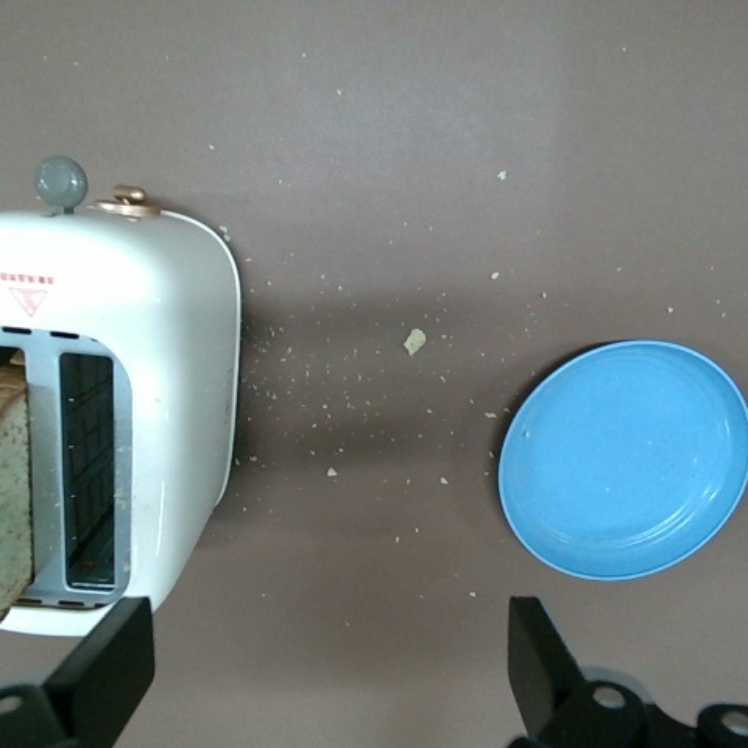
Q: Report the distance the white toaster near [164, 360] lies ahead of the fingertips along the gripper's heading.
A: 12.8 centimetres.
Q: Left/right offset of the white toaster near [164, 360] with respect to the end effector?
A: 8.8 centimetres to the left.
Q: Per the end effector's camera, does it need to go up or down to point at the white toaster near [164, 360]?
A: Up.
